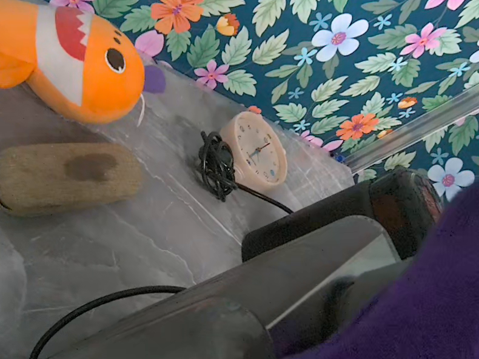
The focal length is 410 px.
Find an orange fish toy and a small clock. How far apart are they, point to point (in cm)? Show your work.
Orange fish toy: at (63, 49), depth ≈ 38.1 cm
Small clock: at (249, 135), depth ≈ 65.1 cm
Difference across the image ≈ 20.7 cm
Depth difference = 65.1 - 38.1 = 27.0 cm
Straight-line distance = sqrt(difference across the image^2 + depth difference^2) = sqrt(20.7^2 + 27.0^2) = 34.0 cm
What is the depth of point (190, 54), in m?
0.64
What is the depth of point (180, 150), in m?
0.58
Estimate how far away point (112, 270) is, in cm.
42.9
